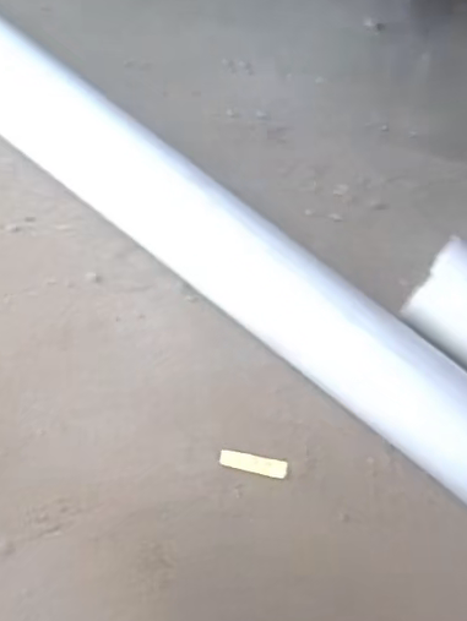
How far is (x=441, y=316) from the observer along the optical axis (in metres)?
0.621

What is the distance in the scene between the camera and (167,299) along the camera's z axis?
2.304 ft

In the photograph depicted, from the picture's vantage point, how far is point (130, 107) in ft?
2.446

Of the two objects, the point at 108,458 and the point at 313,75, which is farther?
the point at 313,75

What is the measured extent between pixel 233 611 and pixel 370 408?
0.227 meters

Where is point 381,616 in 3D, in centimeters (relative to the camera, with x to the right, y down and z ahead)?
(13.5, 27.8, 63.0)

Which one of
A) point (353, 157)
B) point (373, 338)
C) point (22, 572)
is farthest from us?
point (353, 157)

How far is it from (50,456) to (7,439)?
0.146ft

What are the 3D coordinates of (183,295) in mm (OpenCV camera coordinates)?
(-49, -14, 701)

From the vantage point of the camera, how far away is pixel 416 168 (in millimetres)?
726

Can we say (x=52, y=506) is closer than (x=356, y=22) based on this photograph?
Yes

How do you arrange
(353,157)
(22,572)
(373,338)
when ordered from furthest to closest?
(353,157) → (22,572) → (373,338)

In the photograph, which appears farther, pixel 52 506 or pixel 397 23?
pixel 397 23

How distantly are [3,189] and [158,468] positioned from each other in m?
0.329

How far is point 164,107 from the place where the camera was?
74.5 cm

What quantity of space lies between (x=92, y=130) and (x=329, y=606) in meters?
0.481

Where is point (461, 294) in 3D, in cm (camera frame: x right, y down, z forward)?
(19.9, -1.3, 61.3)

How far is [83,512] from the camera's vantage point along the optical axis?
0.665 metres

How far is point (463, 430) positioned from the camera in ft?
1.902

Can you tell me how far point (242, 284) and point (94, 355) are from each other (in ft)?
0.581

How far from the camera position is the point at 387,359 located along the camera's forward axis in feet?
1.931

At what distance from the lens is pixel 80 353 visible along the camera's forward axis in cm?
69.2

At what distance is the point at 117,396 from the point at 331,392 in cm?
21.3
